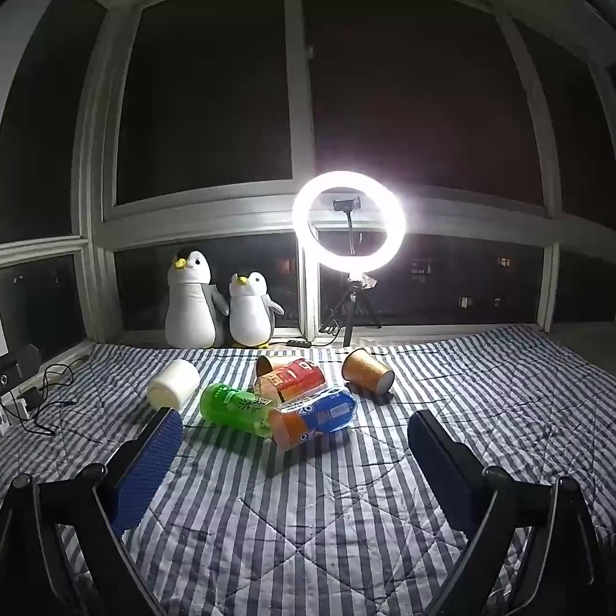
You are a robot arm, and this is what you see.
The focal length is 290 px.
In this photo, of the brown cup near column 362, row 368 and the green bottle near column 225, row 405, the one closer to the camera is the green bottle.
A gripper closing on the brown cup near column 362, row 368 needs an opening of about 5.8 centimetres.
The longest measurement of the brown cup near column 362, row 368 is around 10.4 centimetres.
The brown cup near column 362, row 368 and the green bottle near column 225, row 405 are 25.8 centimetres apart.
